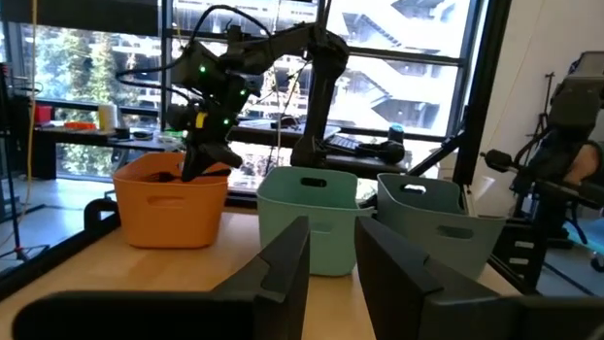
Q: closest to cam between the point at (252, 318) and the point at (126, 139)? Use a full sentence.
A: Of the point at (252, 318) and the point at (126, 139), the lower depth value goes to the point at (252, 318).
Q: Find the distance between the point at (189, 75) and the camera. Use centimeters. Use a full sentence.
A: Measured from the camera, the point at (189, 75) is 50.9 centimetres away.
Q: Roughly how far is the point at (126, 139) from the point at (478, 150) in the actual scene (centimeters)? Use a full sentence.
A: Measured in 3D, the distance from the point at (126, 139) to the point at (478, 150) is 213.6 centimetres.
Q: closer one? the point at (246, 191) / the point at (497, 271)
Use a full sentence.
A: In the depth comparison of the point at (246, 191) and the point at (497, 271), the closer one is the point at (497, 271).
